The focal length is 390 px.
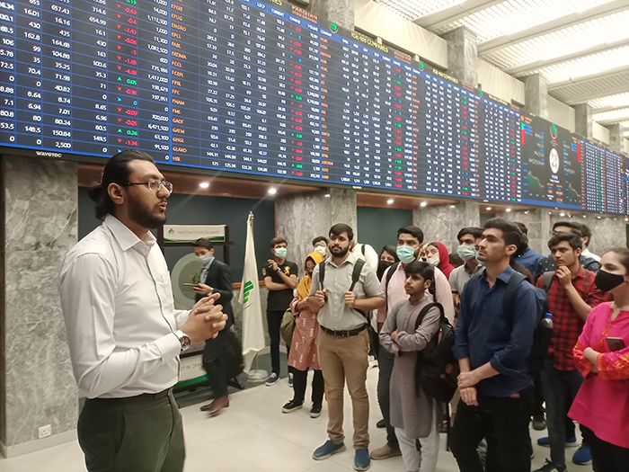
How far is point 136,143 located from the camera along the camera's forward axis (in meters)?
3.52

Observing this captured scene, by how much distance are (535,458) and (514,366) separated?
58.7 inches

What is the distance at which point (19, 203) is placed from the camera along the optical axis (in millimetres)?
3084

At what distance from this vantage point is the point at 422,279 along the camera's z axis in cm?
268

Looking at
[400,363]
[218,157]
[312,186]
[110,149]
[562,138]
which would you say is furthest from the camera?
[562,138]

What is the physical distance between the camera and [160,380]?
4.84 feet

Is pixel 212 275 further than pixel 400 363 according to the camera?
Yes

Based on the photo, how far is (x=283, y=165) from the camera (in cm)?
468

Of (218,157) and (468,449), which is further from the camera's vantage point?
(218,157)

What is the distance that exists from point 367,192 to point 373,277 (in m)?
3.04

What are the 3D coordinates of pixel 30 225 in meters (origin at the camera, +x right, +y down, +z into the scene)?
(-2.26, -0.09, 3.14)

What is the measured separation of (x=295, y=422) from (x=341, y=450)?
743 millimetres

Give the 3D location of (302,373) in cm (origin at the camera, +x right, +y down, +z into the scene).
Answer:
(-13, 144, 414)

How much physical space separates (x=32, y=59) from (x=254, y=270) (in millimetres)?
2955

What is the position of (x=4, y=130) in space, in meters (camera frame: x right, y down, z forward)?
(-2.23, -0.76, 2.84)

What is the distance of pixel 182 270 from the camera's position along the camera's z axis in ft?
14.9

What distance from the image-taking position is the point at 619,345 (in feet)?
6.21

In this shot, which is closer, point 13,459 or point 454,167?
point 13,459

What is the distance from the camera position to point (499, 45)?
27.8 ft

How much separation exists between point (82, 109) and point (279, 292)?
294 centimetres

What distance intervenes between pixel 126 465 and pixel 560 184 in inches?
445

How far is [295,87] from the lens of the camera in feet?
15.8

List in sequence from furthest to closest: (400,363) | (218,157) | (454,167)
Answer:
(454,167)
(218,157)
(400,363)
